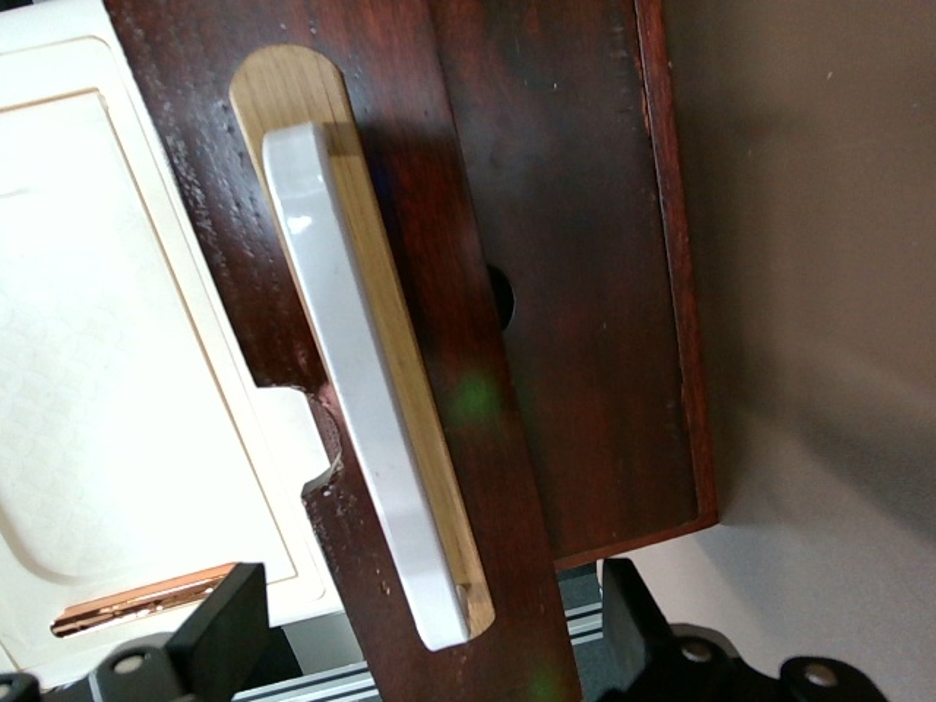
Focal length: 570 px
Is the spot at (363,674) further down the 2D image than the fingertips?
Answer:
Yes.
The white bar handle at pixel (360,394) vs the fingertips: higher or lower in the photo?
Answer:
Higher.
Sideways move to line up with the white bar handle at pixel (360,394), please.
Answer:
Left: 0.017 m.
